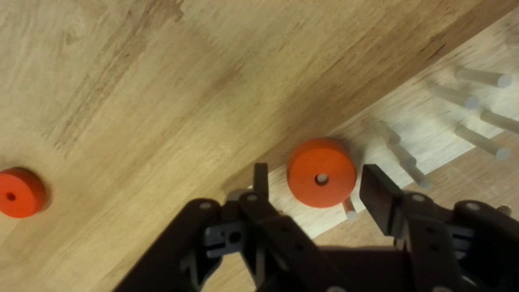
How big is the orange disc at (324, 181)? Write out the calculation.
True span ≈ 3.9 cm
Endpoints: (303, 143), (337, 204)
Apparent span = √((337 − 303)² + (204 − 143)²) = 70 px
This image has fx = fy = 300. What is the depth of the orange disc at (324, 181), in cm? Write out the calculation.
Distance = focal length × true span ÷ apparent span = 300 × 3.9 ÷ 70 = 16.7 cm
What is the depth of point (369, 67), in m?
0.168
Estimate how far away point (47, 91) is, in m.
0.193
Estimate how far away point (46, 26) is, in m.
0.179
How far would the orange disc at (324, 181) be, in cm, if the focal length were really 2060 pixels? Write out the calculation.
Distance = focal length × true span ÷ apparent span = 2060 × 3.9 ÷ 70 = 114.8 cm
